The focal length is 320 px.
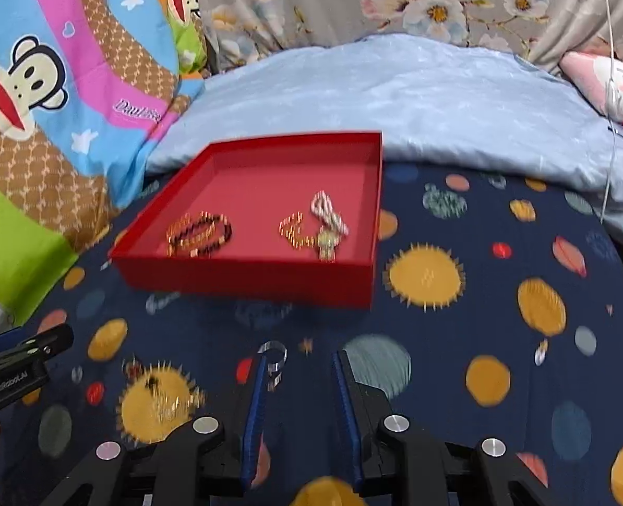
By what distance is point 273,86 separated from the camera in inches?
27.11

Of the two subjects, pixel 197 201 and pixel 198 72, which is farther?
pixel 198 72

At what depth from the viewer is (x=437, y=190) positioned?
357 millimetres

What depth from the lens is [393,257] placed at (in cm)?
28.1

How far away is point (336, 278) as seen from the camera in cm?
22.2

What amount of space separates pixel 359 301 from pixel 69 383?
10.50 inches

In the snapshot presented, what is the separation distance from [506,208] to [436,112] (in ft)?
0.764

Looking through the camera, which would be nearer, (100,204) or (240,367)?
(240,367)

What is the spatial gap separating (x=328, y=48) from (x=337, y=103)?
24.77 inches

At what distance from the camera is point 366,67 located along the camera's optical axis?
0.793 metres

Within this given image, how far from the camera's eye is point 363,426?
0.245 ft

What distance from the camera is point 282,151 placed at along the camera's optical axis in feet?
1.381

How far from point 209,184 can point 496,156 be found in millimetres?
391

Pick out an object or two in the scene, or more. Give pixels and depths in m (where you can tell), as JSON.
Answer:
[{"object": "red tray", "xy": [244, 275], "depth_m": 0.240}, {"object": "small silver ring", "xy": [274, 357]}, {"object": "planet-print blanket", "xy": [479, 330], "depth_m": 0.213}]

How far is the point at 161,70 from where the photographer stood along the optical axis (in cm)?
62.9

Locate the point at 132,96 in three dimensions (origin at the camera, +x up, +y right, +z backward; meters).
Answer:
(0.347, -0.375, -0.560)

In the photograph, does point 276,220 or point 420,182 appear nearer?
point 276,220

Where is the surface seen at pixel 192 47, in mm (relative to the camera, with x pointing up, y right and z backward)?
(657, -359, -821)
